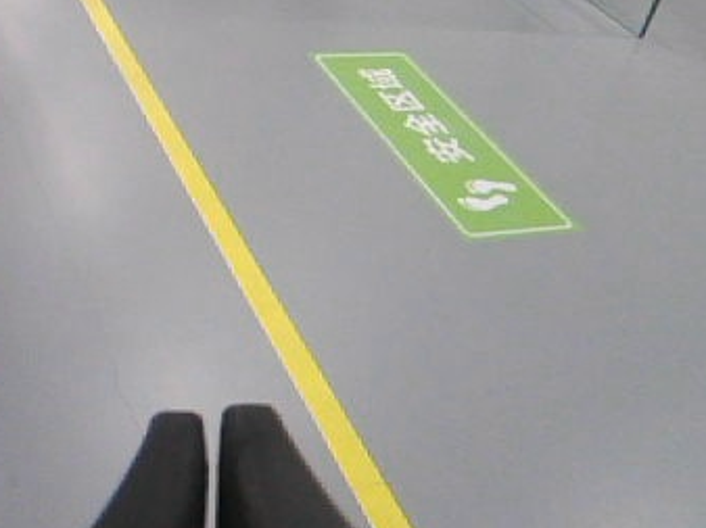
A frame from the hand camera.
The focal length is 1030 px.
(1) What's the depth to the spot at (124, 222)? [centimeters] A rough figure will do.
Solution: ~180 cm
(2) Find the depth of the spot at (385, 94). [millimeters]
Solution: ~2455 mm
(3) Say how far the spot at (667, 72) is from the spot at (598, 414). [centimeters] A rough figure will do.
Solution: ~153 cm
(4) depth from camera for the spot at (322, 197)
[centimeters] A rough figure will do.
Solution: ~203 cm
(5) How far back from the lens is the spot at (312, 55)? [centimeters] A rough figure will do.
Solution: ~253 cm
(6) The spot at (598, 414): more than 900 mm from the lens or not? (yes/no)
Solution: yes
